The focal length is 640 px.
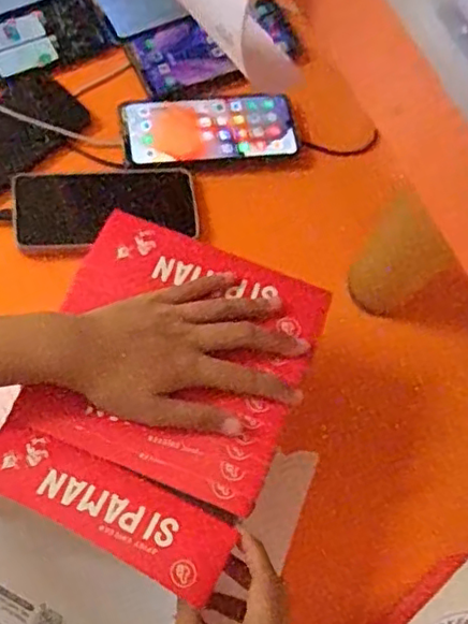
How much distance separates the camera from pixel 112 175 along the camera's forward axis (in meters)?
0.642

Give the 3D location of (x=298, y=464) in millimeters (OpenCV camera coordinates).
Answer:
(54, 132, 543)

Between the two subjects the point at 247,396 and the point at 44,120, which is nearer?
the point at 247,396

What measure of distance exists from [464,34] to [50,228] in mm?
430

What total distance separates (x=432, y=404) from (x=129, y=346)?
0.311 meters

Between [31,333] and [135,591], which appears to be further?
[135,591]

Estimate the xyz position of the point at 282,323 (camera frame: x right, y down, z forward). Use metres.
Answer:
(0.033, 0.012, 0.475)

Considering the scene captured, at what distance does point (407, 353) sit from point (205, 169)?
0.259 metres

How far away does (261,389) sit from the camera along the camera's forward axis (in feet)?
1.477

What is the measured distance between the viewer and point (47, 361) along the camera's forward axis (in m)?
0.407

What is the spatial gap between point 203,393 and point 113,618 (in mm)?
200

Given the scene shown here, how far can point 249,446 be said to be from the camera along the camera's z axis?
434 millimetres

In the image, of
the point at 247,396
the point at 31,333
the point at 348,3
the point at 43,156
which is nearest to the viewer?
the point at 348,3

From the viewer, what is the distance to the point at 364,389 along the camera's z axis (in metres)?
0.624

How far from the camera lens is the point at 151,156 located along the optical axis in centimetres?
64.8

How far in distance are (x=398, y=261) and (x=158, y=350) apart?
0.299m

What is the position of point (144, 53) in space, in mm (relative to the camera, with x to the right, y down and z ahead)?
(-97, -256, 704)

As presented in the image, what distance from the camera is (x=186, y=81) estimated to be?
695mm

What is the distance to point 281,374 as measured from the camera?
46.0 centimetres

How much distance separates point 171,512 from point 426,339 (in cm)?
31.6

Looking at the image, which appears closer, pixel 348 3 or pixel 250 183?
pixel 348 3

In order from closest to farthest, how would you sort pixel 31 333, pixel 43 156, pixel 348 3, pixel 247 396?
pixel 348 3, pixel 31 333, pixel 247 396, pixel 43 156

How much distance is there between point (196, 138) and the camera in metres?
0.662
